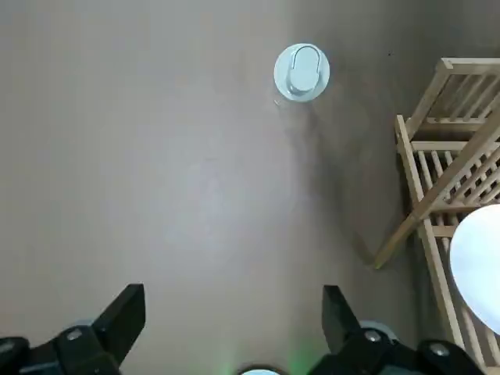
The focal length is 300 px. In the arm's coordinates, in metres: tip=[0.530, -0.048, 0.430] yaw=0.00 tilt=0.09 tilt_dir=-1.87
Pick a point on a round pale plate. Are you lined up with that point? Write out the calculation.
Round pale plate: at (474, 253)
Where the gripper would land: (256, 170)
Offset right in the picture ≈ 0.305 m
Offset up in the picture ≈ -0.090 m
Picture right, in the arm's axes = (cos(yaw), sin(yaw)) = (cos(0.00), sin(0.00)) = (1.000, 0.000)
Picture up, in the arm's axes = (-sin(yaw), cos(yaw)) = (0.000, 1.000)
Move = offset right * picture right + offset up * picture up = 0.305 * (1.000, 0.000) + (-0.090) * (0.000, 1.000) = (0.305, -0.090) m
Target = tip + move = (0.530, -0.048) + (0.305, -0.090) = (0.835, -0.138) m
Distance to move = sqrt(0.305^2 + (-0.090)^2) = 0.318 m
Lined up (within 0.02 m)? 0.318 >= 0.02, so no
